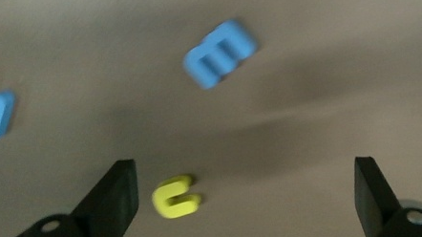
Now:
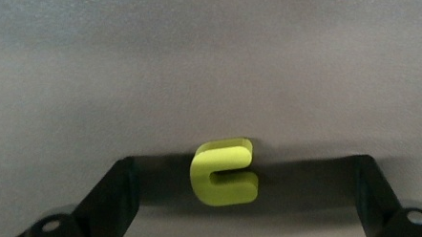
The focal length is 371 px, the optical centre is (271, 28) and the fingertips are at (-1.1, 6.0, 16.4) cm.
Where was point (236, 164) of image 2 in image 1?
[178, 192]
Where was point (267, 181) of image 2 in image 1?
[204, 197]
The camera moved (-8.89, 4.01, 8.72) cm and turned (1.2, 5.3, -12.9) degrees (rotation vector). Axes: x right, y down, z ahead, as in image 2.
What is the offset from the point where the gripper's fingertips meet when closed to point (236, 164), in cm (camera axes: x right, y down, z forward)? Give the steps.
Match in image 1: (178, 192)
Lens distortion: small
Corrected for the turn = (178, 192) rotated by (-1.2, -5.3, 12.9) degrees = (103, 177)
Shift in x = 103 - 236 = -133 px
Pixels from centre = 103 - 271 = -168 px
Depth = (focal length × move right - pixels from centre × move ahead) / shift = (371 × (-8.89) - (-168) × 8.72) / (-133) = (-3298.19 - (-1464.96)) / (-133) = -1833.23 / (-133) = 13.8 cm
Right of the camera = (x - centre x) × depth / focal length = (236 - 271) × 13.8 / 371 = -1.3 cm
Down from the camera = (y - centre y) × depth / focal length = (164 - 28) × 13.8 / 371 = 5.1 cm
From the fingertips = (right, down, depth) - fingertips = (-1.3, 5.1, 13.8) - (-1.1, 6.0, 16.4) = (-0.2, -0.9, -2.6) cm
If I closed now, would that point be between the fingertips? maybe
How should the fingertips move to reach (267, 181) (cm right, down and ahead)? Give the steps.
Match in image 1: (204, 197)
Lens distortion: small
Corrected for the turn = (204, 197) rotated by (-1.2, -5.3, 12.9) degrees = (129, 187)
Shift in x = 129 - 267 = -138 px
Pixels from centre = 129 - 271 = -142 px
Depth = (focal length × move right - pixels from centre × move ahead) / shift = (371 × (-8.89) - (-142) × 8.72) / (-138) = (-3298.19 - (-1238.24)) / (-138) = -2059.95 / (-138) = 14.9 cm
Right of the camera = (x - centre x) × depth / focal length = (267 - 271) × 14.9 / 371 = -0.2 cm
Down from the camera = (y - centre y) × depth / focal length = (181 - 28) × 14.9 / 371 = 6.1 cm
From the fingertips = (right, down, depth) - fingertips = (-0.2, 6.1, 14.9) - (-1.1, 6.0, 16.4) = (0.9, 0.1, -1.5) cm
If I closed now, would that point be between the fingertips? yes
